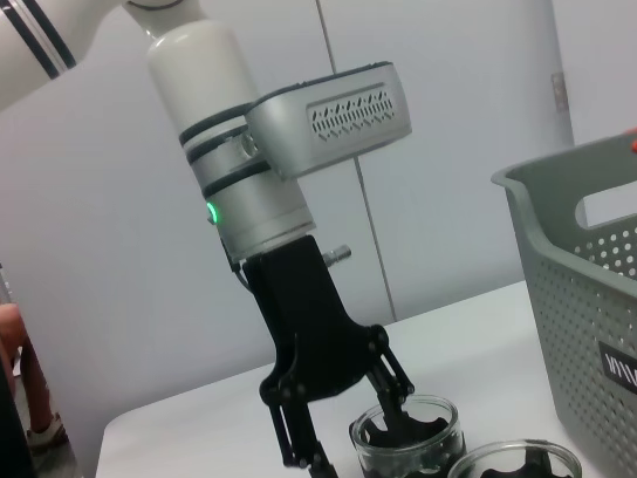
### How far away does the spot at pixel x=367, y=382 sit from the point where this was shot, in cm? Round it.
69 cm or so.

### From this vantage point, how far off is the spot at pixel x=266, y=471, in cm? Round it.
Depth: 58 cm.

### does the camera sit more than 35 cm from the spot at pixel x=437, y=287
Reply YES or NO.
YES.

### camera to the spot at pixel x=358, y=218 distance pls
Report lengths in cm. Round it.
Around 84 cm.

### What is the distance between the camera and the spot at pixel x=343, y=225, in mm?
Close to 843 mm.

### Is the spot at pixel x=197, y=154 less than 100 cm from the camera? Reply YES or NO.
YES.

